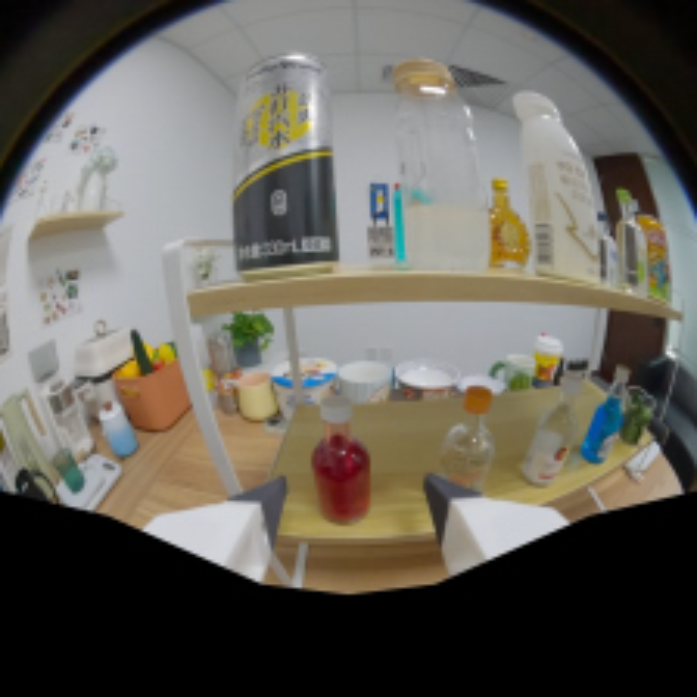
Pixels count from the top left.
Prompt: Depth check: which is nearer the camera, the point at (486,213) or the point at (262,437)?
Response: The point at (486,213).

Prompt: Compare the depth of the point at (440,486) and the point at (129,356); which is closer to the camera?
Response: The point at (440,486).

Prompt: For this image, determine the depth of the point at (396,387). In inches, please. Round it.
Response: ~23 inches.

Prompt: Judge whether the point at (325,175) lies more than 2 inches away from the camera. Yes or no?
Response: Yes.

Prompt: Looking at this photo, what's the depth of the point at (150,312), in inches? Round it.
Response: ~35 inches.

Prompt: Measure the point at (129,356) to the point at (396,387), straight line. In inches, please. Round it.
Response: ~28 inches.

